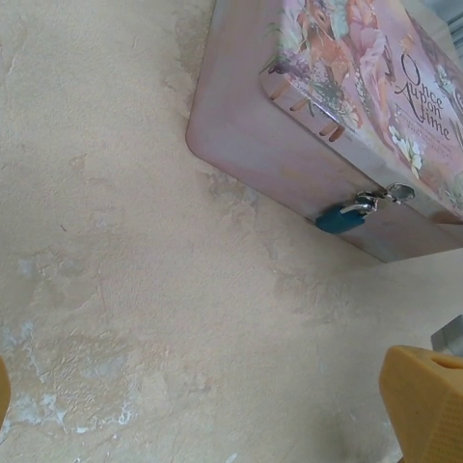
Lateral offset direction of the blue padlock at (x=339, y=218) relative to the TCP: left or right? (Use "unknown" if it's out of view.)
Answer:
right
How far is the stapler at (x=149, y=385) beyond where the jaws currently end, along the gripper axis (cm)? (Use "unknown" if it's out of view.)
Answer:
unknown
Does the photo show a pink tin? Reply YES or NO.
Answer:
YES
